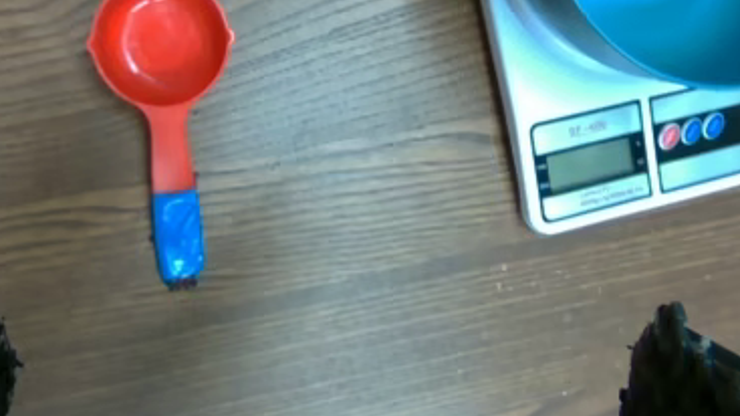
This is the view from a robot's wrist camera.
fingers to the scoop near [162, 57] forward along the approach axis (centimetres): 23.3
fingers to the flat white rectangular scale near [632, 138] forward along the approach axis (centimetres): 24.9
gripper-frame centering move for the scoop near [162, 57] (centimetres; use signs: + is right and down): [-8.3, 4.3]
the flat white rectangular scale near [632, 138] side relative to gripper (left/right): right
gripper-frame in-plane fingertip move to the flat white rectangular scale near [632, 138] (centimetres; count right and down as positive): [16.7, 9.6]
